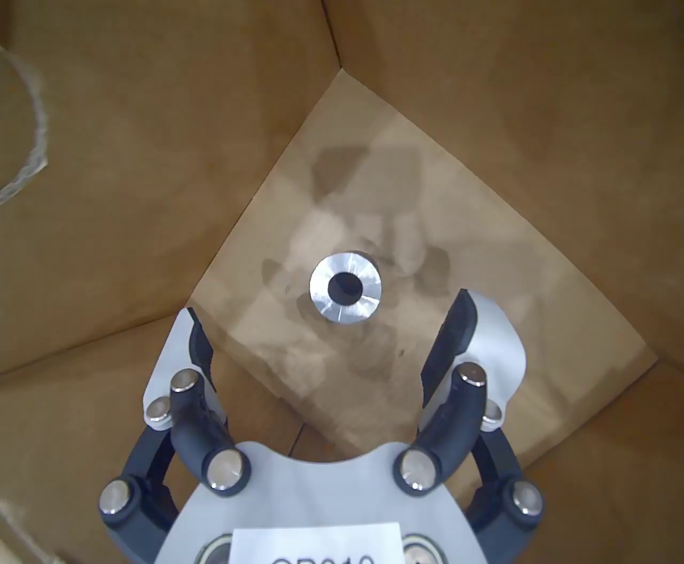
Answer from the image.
1. Would you say the spot at [126, 299] lies more than 40 cm from where the camera is? Write 1 for yes and 0 for no.
0
2. In this picture, how far from the camera is the spot at [146, 494]?
Roughly 6.5 cm.
3. I'm trying to figure out if the spot at [165, 267] or the spot at [582, 228] is closer to the camera. Which?
It's the spot at [582, 228].
4. Camera-to-spot at [155, 162] range?
The depth is 11.4 cm.
5. Not the pixel distance, the real one: how far is the spot at [146, 494] from the spot at [155, 162]?
roughly 12.5 cm
6. Is the distance from the camera to the spot at [367, 291] smaller than the distance from the camera to the spot at [590, 432]? Write 1 for yes and 0 for no.
1
7. Using depth, how far is the spot at [126, 299] from the spot at [367, 291]?
Best guess: 15.0 cm.
